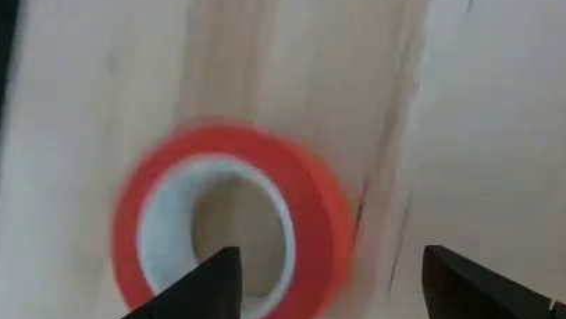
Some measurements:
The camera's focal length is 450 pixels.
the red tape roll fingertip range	0.05 m
